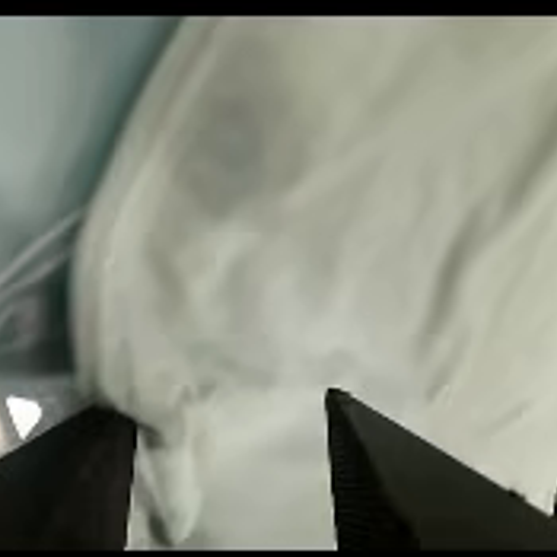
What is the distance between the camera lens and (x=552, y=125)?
22.2 cm

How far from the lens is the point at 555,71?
0.206 m

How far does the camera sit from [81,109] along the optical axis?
124 millimetres

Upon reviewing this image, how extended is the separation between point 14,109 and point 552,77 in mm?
147

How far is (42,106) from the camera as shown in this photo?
0.390ft

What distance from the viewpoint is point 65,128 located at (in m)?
0.124

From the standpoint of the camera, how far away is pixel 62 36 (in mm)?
114

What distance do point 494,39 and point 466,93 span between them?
14 mm

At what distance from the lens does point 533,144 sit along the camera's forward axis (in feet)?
0.730

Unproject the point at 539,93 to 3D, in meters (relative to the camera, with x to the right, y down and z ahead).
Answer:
(0.069, -0.049, 0.208)

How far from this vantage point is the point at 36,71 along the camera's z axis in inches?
4.51

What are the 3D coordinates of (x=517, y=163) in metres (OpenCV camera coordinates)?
(0.068, -0.033, 0.223)

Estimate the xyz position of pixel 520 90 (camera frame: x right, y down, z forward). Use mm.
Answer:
(62, -49, 202)

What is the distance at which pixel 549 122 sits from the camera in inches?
8.65
